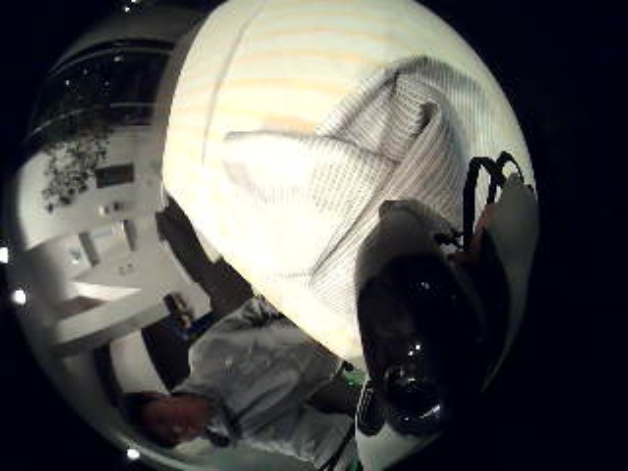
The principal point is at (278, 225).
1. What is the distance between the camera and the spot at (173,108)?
443 mm
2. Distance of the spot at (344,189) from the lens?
140 mm
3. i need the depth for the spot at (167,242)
2981 mm
